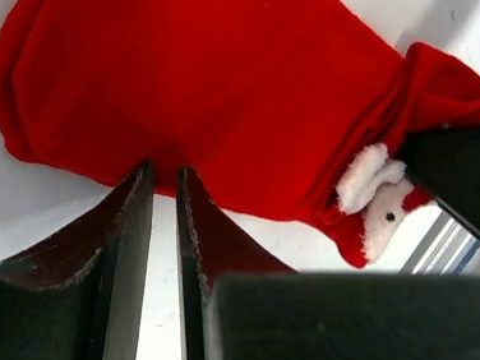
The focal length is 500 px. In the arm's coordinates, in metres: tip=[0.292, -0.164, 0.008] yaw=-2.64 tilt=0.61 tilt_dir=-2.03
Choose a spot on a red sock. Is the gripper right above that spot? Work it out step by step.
Red sock: pixel (195, 36)
Where the gripper would land: (160, 174)
Error right in the image ≈ 0.011 m
Error up in the image ≈ 0.042 m
Image right, in the arm's axes = (cos(yaw), sin(yaw)) = (cos(-2.64), sin(-2.64)) = (-0.877, -0.481)
Image up, in the arm's axes = (-sin(yaw), cos(yaw)) = (0.481, -0.877)
Move = error right × image right + error up × image up = 0.011 × (-0.877, -0.481) + 0.042 × (0.481, -0.877) = (0.011, -0.042) m
Goal = tip + move = (0.292, -0.164) + (0.011, -0.042) = (0.303, -0.206) m
Length of the move = √(0.011² + (-0.042)²) = 0.043 m
Lined up (within 0.02 m)? 0.043 ≥ 0.02, so no
